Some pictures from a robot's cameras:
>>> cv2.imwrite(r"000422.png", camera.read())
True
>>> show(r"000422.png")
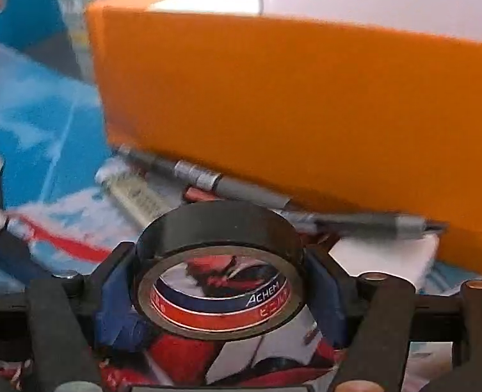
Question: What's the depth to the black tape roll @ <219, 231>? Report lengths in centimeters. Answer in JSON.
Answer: {"estimate_cm": 12.3}

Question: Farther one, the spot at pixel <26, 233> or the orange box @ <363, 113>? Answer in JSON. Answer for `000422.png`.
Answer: {"estimate": "spot at pixel <26, 233>"}

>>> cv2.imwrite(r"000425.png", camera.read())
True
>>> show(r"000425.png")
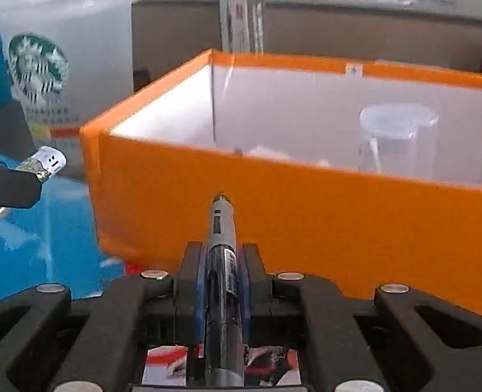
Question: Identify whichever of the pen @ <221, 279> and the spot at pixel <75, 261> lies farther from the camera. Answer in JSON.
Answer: {"estimate": "spot at pixel <75, 261>"}

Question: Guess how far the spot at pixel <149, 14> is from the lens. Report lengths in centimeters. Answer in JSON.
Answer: {"estimate_cm": 61.5}

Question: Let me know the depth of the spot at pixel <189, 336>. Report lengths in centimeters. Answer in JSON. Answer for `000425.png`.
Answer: {"estimate_cm": 9.5}

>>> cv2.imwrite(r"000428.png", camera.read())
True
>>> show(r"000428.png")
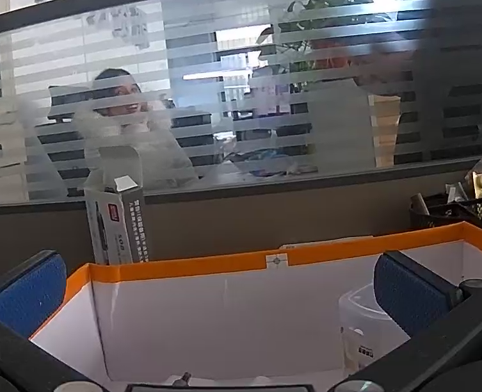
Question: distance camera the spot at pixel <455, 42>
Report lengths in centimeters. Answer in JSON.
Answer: {"estimate_cm": 42.3}

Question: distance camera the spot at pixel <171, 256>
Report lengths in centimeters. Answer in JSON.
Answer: {"estimate_cm": 48.2}

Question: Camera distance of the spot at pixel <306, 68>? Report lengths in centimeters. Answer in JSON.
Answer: {"estimate_cm": 44.6}

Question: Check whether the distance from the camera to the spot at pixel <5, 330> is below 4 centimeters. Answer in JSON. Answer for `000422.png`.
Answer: {"estimate": false}

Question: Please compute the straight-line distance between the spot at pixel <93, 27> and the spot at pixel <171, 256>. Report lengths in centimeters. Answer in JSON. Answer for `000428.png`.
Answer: {"estimate_cm": 25.1}

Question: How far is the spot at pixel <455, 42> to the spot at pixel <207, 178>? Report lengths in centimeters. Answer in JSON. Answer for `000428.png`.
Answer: {"estimate_cm": 28.5}

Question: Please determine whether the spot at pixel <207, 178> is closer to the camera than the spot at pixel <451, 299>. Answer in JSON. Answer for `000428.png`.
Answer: {"estimate": false}

